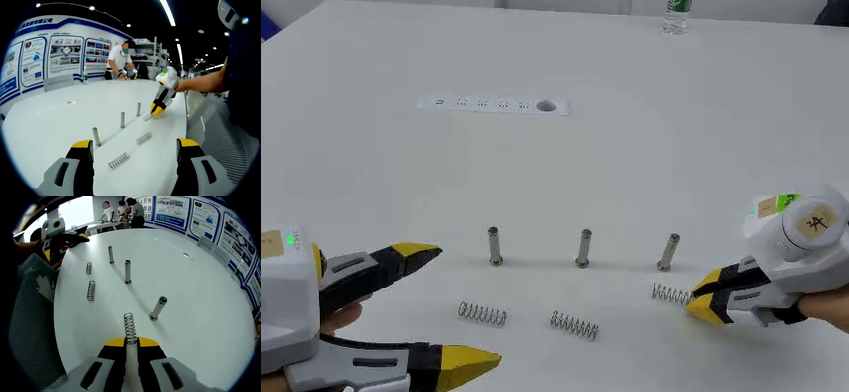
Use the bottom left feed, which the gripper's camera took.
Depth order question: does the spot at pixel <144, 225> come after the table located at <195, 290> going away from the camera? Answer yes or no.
Yes.
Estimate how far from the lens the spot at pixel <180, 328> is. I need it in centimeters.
14.1 centimeters.
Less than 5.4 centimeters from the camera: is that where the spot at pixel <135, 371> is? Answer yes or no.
No.
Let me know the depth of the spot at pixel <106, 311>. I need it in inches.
6.3 inches.
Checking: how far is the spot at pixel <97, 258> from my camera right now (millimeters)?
284 millimeters.
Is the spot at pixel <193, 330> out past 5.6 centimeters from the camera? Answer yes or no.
Yes.
